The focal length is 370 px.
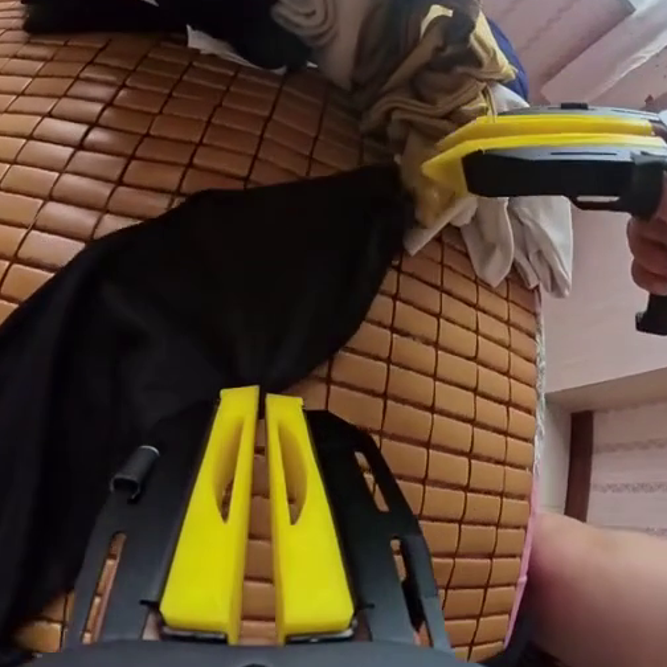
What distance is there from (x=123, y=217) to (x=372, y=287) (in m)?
0.180

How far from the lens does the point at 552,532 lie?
1.188 feet

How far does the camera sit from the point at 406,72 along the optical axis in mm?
273

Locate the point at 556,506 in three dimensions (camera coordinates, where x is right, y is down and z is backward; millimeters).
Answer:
(820, 570, -1122)

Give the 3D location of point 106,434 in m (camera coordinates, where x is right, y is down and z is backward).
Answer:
(-0.124, 0.053, -0.174)

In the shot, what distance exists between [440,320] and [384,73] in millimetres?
219

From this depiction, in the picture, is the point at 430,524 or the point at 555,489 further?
the point at 555,489

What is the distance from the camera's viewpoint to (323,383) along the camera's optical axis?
0.804 ft

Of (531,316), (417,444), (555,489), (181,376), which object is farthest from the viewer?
(555,489)

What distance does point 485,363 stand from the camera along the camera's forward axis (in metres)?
0.320

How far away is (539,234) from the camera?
13.22 inches

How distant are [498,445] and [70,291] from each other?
0.340 metres

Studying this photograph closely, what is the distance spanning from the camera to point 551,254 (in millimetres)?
340

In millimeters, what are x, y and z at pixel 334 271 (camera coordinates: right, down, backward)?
(1, -43, -263)

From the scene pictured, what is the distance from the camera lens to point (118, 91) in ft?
0.821

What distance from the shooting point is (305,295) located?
0.248 meters

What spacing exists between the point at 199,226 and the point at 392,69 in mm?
215

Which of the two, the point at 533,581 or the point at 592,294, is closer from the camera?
the point at 533,581

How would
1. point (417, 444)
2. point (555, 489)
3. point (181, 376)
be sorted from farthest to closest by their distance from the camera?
point (555, 489) → point (417, 444) → point (181, 376)

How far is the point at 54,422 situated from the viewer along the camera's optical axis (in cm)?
16.3

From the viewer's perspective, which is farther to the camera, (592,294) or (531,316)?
(592,294)

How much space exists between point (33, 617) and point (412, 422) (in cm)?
28.2

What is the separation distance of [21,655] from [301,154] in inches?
16.09
